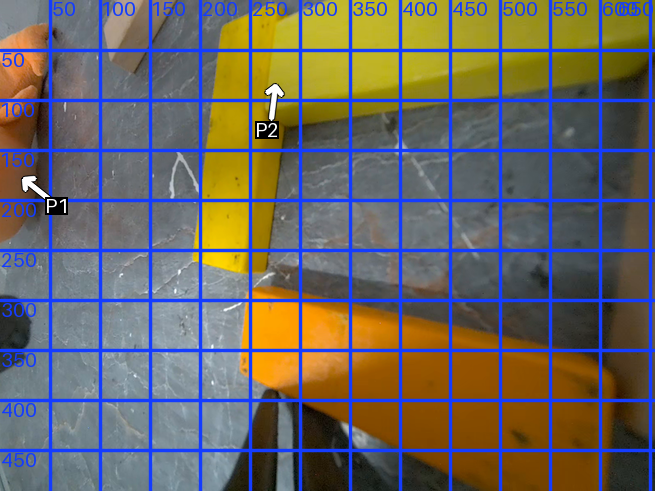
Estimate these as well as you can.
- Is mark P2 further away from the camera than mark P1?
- No
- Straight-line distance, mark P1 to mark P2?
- They're about 12.2 inches apart.
